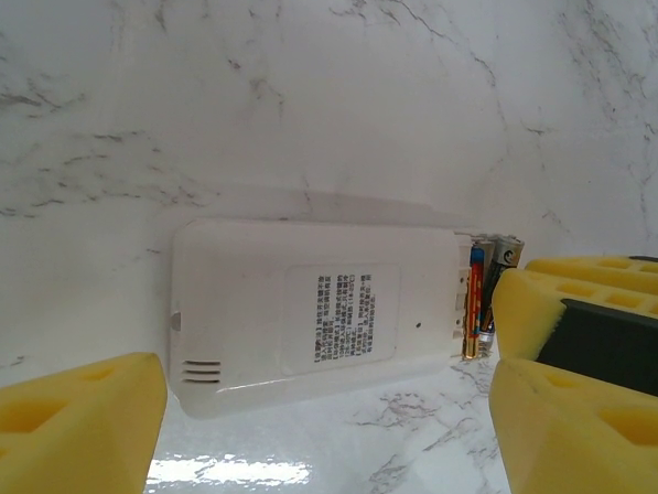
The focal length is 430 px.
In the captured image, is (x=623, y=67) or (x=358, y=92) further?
(x=623, y=67)

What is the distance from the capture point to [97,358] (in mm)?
111

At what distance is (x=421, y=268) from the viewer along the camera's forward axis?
144mm

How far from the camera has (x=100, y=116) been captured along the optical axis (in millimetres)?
106

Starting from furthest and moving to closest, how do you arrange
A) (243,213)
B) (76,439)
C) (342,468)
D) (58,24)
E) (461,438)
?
(461,438) → (342,468) → (243,213) → (58,24) → (76,439)

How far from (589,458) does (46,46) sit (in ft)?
0.44

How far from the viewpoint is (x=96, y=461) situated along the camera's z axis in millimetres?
69

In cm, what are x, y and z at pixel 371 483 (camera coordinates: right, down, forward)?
(1.6, 9.1, 16.5)

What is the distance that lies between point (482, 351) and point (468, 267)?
0.120 ft

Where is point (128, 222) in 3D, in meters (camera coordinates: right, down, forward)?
(-0.053, -0.007, 0.112)

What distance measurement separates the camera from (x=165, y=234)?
0.385 ft

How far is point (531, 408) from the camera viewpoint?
0.258 feet

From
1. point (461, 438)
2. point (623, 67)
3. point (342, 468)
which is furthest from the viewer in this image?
point (623, 67)

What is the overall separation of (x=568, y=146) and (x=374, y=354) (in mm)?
150

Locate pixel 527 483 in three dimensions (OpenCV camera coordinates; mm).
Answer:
(37, 44, 80)

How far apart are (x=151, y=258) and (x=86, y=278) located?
0.64 inches

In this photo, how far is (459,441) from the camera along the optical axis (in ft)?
0.62

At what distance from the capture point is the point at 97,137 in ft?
0.35

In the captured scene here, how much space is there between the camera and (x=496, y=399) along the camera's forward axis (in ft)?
0.31

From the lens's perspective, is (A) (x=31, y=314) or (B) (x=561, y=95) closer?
(A) (x=31, y=314)

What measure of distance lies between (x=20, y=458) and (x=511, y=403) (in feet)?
0.27

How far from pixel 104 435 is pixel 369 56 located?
0.432 ft

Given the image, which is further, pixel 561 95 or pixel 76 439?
pixel 561 95
